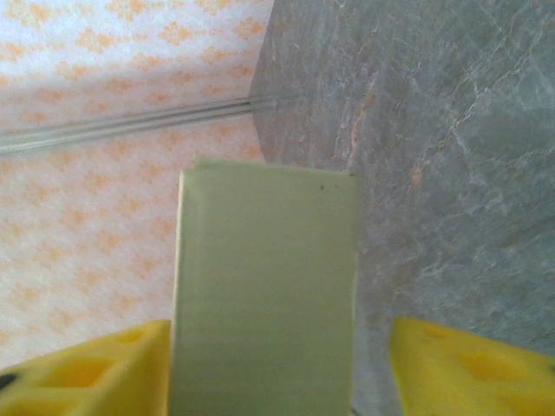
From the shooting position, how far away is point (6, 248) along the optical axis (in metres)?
0.717

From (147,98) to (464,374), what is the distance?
0.798 m

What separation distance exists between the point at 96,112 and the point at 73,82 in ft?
0.430

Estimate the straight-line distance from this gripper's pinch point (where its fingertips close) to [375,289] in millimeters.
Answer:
370

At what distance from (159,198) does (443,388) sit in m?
0.805

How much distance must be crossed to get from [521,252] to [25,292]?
2.849 feet

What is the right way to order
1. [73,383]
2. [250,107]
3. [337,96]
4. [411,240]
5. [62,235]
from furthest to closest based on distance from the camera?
[250,107]
[62,235]
[337,96]
[411,240]
[73,383]

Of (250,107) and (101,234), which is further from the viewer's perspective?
(250,107)

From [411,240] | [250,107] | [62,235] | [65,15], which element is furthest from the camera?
[250,107]

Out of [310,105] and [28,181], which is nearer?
[310,105]

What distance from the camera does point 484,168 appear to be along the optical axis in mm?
235

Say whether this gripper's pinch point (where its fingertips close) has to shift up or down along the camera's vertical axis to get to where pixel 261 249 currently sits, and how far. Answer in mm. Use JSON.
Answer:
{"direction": "up", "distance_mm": 25}

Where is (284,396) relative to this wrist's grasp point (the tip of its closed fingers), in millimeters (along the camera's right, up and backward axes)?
(1, -10, 13)

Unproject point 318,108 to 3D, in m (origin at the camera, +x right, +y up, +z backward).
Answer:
(0.052, 0.134, -0.471)

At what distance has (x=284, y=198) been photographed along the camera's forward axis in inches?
3.21

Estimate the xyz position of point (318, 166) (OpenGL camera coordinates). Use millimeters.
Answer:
(58, 59, -521)

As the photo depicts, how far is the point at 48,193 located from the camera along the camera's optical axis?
753 millimetres

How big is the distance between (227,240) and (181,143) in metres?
0.808

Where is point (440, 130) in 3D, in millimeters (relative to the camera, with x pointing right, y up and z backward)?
(126, 59, -266)

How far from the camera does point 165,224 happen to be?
79.6 cm

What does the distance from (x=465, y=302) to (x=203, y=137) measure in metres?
0.713

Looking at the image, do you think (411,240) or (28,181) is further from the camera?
(28,181)

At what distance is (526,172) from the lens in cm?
20.6

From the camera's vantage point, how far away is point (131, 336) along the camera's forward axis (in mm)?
81

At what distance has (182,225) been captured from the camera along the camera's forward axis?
0.259 feet

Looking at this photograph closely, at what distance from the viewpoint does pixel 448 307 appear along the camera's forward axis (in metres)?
0.306

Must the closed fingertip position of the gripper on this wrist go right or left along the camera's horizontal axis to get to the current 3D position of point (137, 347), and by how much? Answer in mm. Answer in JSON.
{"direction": "left", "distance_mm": 32}
